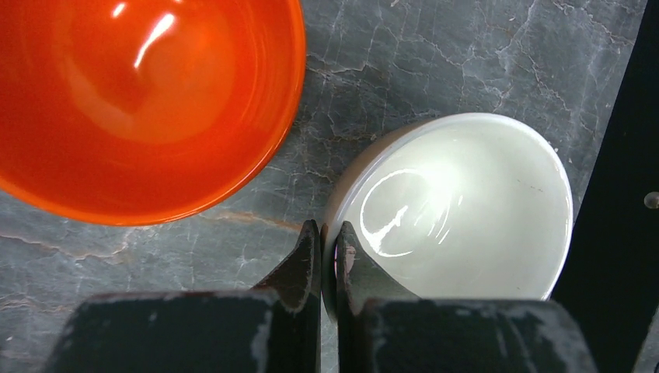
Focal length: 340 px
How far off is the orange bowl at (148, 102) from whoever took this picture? 14.2 cm.
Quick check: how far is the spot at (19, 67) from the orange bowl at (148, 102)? 4.0 cm.
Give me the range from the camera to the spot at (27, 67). 11.4 cm.
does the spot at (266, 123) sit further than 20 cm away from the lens No.
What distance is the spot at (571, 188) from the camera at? 21.8 cm.
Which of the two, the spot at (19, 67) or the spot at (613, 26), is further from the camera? The spot at (613, 26).
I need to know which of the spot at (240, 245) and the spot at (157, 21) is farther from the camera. The spot at (240, 245).
